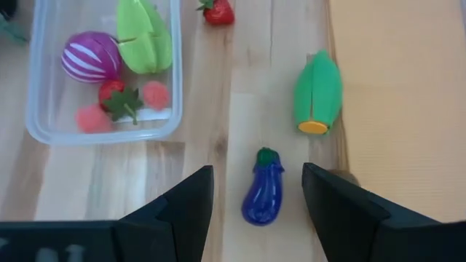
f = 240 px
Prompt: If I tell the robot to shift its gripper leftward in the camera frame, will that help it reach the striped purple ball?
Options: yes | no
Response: yes

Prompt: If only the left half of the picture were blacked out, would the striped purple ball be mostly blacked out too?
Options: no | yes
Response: yes

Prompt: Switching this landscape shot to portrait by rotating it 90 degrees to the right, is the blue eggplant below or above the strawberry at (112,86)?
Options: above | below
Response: below

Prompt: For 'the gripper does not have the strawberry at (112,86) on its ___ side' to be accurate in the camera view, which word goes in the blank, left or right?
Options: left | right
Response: right

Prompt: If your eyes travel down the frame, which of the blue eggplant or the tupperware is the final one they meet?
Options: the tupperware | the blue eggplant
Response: the blue eggplant

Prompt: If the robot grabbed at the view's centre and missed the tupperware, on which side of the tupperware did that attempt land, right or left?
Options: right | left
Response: right

